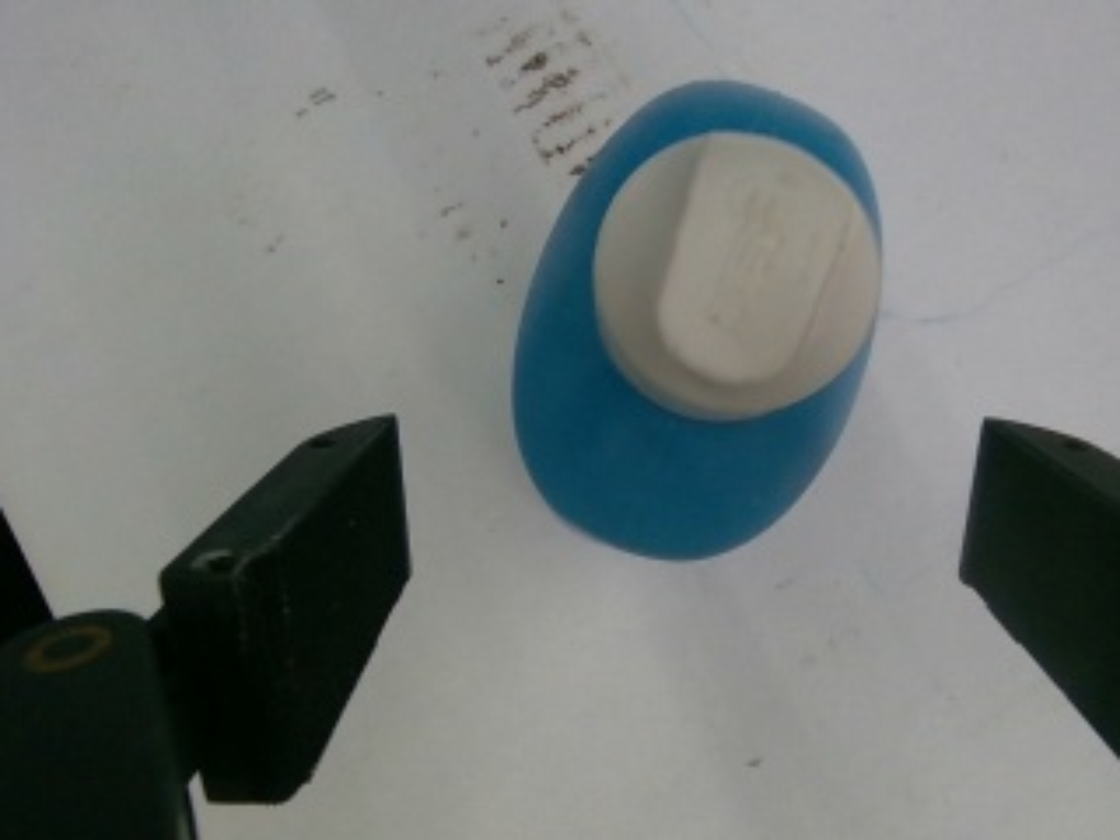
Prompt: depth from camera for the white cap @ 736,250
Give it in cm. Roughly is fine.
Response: About 8 cm

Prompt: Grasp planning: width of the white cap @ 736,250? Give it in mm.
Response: About 32 mm

